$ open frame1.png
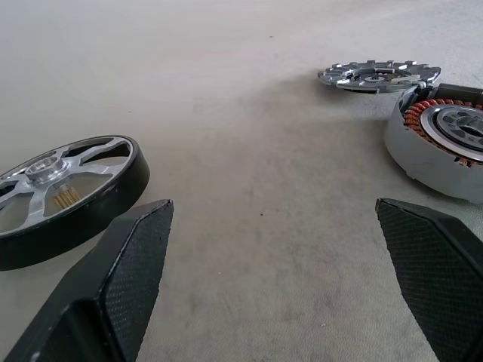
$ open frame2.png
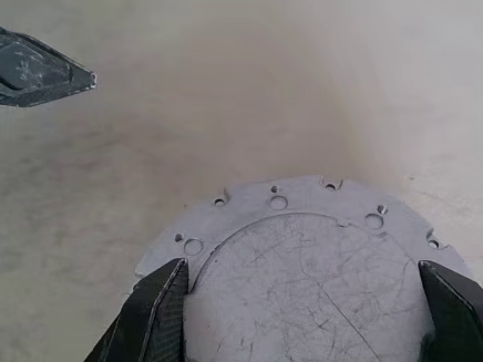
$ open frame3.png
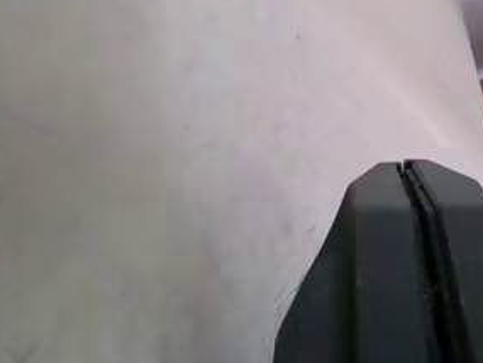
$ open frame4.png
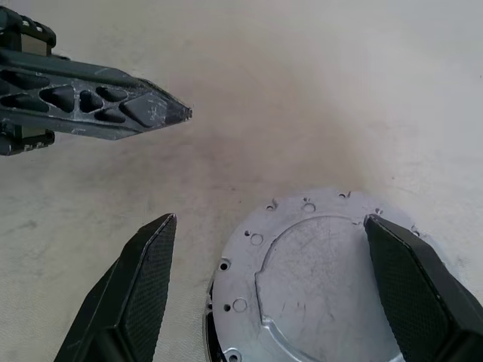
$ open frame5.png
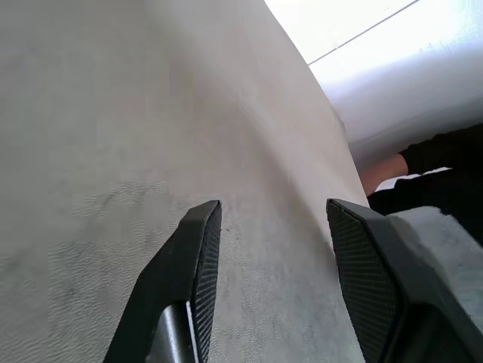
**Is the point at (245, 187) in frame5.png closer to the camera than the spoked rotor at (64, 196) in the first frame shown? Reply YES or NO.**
NO

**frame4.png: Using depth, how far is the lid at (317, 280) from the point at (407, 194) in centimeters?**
10.1 cm

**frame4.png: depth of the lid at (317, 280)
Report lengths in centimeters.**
9.4 cm

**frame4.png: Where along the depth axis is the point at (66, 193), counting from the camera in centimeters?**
17.8 cm

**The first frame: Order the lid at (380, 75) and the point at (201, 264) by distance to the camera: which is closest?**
the point at (201, 264)

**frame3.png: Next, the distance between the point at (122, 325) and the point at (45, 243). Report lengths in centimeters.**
2.6 cm

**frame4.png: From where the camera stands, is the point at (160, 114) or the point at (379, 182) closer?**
the point at (160, 114)

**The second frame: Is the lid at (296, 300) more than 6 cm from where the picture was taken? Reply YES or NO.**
YES

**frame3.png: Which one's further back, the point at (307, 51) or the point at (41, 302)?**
the point at (307, 51)

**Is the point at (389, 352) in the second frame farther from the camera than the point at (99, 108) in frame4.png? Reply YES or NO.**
NO

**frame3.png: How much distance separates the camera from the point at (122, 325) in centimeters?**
14.7 cm

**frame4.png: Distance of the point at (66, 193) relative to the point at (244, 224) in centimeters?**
12.6 cm

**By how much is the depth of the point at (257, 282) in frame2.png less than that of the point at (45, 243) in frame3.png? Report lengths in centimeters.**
3.4 cm

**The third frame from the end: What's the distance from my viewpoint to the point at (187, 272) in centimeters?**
17.1 cm

